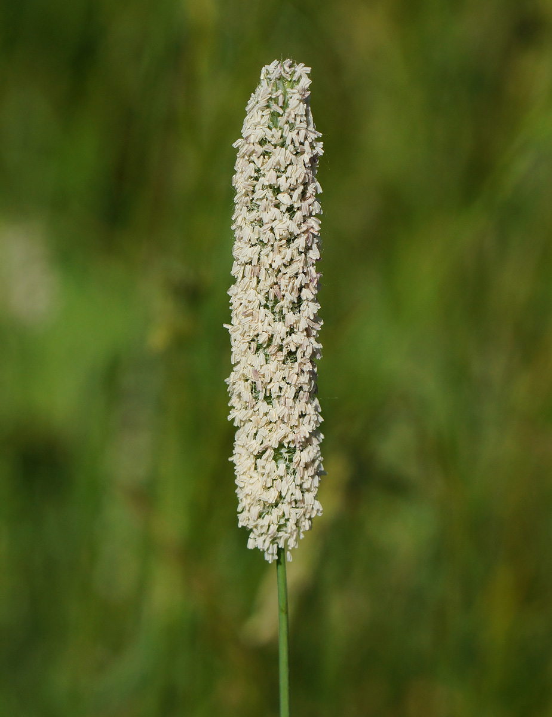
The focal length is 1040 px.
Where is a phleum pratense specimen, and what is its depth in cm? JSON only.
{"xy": [277, 314], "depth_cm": 12.5}
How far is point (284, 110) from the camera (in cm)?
12.4
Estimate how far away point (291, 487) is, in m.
0.13
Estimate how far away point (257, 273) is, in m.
0.12
